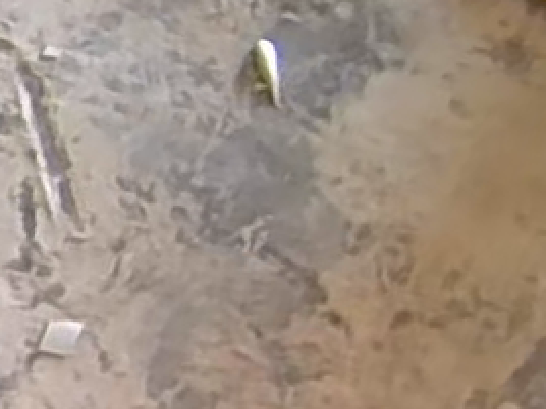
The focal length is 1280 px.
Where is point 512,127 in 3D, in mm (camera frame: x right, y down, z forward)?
(106, -34, 566)

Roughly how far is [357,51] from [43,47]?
0.140 metres

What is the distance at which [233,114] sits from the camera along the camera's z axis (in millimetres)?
569

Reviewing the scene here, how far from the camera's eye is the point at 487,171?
1.867 feet

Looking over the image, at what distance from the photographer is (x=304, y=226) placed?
57.0 centimetres

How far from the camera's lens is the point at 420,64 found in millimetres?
566

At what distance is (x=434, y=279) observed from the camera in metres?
0.571

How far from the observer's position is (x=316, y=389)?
0.571 meters

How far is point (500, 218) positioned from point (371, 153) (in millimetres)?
64

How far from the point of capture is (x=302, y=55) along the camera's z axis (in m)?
0.569

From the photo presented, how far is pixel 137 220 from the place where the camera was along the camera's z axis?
22.48 inches

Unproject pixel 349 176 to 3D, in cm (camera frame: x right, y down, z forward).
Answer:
(3.4, -1.3, 57.0)

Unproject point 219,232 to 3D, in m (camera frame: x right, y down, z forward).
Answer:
(-0.024, 0.013, 0.570)

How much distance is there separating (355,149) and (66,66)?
0.135m

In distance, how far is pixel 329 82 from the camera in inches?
22.38
